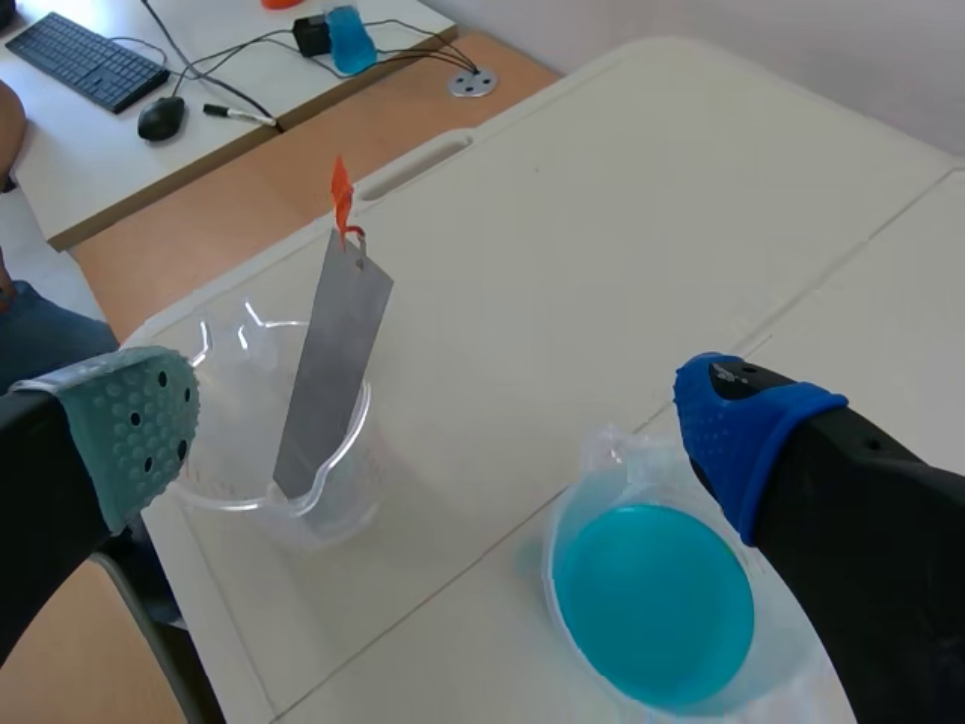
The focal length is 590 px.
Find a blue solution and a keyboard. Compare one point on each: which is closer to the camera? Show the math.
Blue solution: at (655, 599), depth ≈ 25.8 cm
Keyboard: at (95, 67), depth ≈ 98.2 cm
Compare the depths: 25.8 < 98.2
Answer: blue solution
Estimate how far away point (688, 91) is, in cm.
46.4
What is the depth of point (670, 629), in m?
0.25
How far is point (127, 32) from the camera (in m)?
1.05
